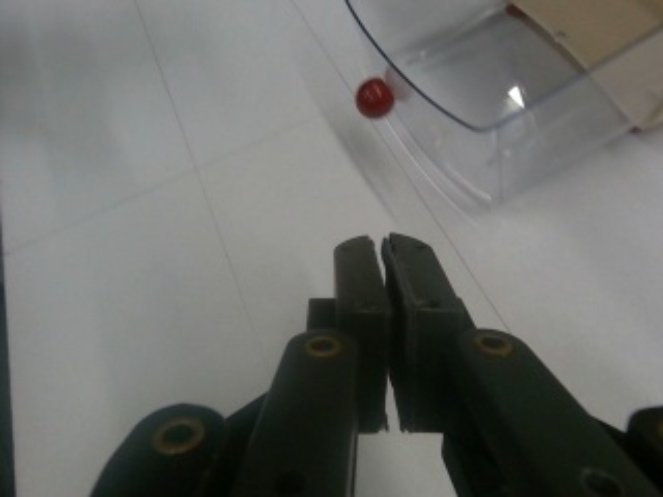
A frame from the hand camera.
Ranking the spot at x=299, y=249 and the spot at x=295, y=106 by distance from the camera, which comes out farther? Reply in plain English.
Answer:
For the spot at x=299, y=249 versus the spot at x=295, y=106, the deeper object is the spot at x=295, y=106.
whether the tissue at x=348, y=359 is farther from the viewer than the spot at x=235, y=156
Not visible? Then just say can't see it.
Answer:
can't see it
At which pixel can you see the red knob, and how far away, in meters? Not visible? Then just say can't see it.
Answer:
x=376, y=98, 0.186 metres
